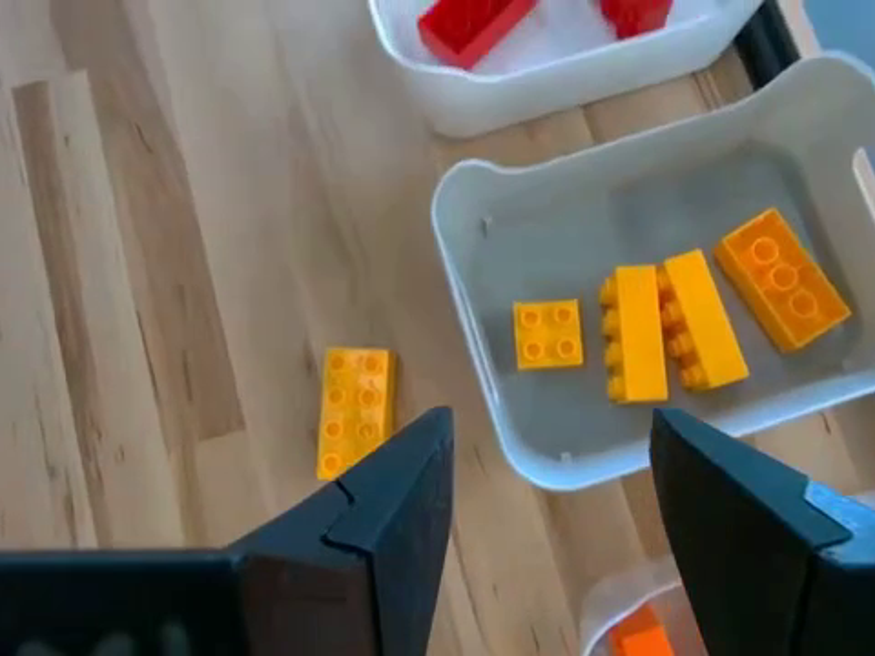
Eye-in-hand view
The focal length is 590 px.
Which object is more distant from the gripper's fingertips, the yellow-orange block at pixel (786, 288) or the yellow brick at pixel (704, 352)?
yellow-orange block
Is the red block at pixel (462, 30) to the right of the parallel jaws? Write 1 for yes and 0 for no.
0
robot gripper, reach the red block at pixel (462, 30): which vertical image direction?
up
To bring the red block at pixel (462, 30) over to the small yellow-orange plastic brick at pixel (547, 319), does the robot need to move it down or up in the image?
down
To end up at the small yellow-orange plastic brick at pixel (547, 319), should the yellow brick at pixel (704, 352) be nudged left or right?
left
